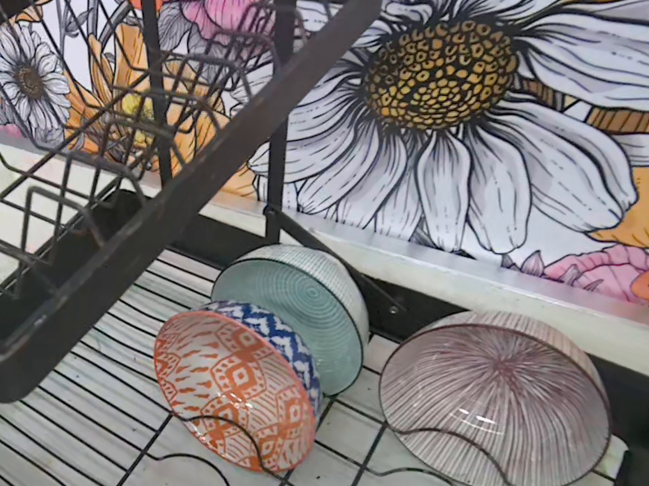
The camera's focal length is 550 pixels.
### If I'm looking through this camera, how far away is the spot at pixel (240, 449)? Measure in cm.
About 36.9 centimeters

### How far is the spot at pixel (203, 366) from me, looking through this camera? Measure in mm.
About 383 millimeters

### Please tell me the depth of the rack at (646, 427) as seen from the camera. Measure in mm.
About 385 millimeters

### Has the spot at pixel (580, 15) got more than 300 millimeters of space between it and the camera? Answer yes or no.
Yes

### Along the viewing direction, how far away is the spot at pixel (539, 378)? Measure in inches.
About 15.2 inches

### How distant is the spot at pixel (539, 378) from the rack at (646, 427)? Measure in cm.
About 5.8 centimeters

